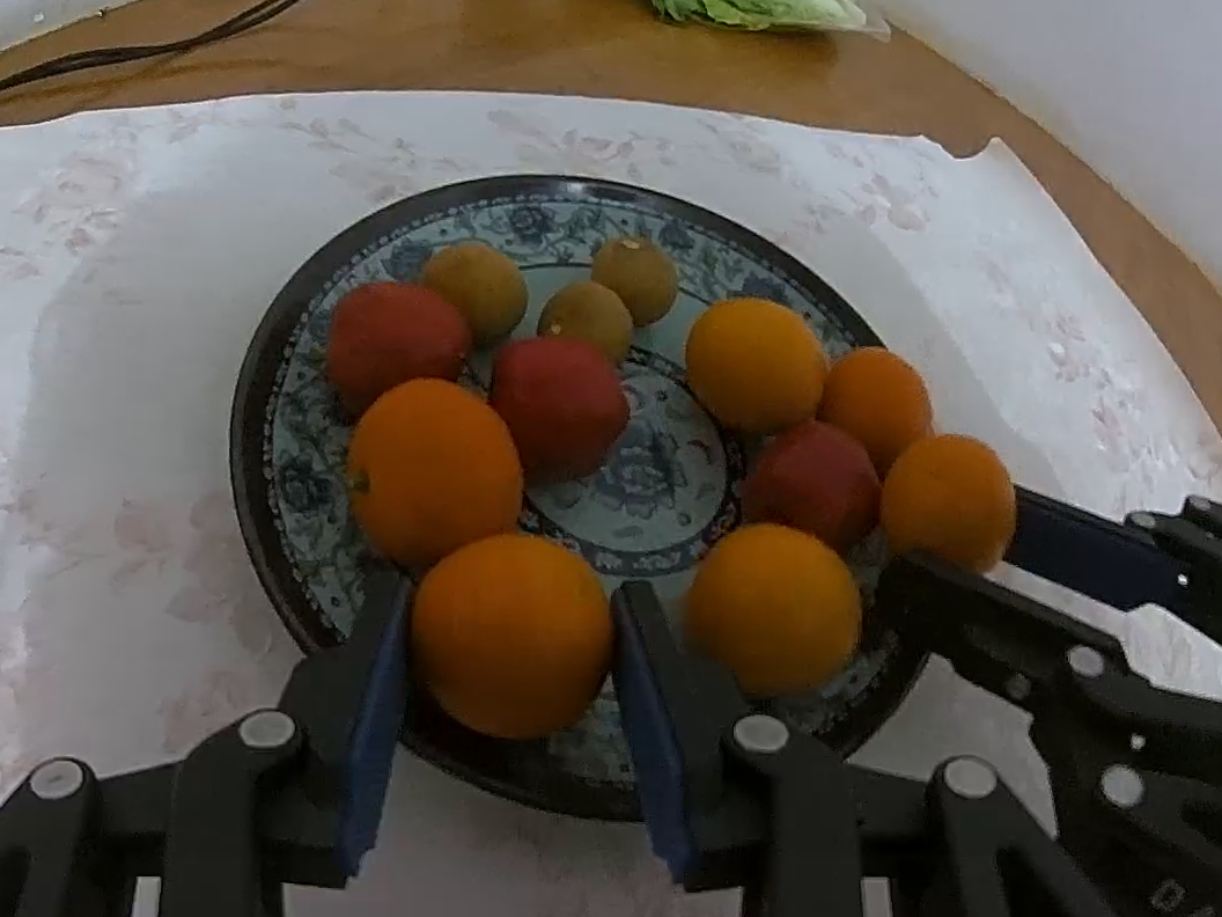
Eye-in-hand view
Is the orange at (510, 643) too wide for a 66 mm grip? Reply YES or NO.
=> NO.
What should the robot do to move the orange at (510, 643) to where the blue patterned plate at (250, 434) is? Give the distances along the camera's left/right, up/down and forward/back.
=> Left by 53 mm, up by 30 mm, forward by 38 mm.
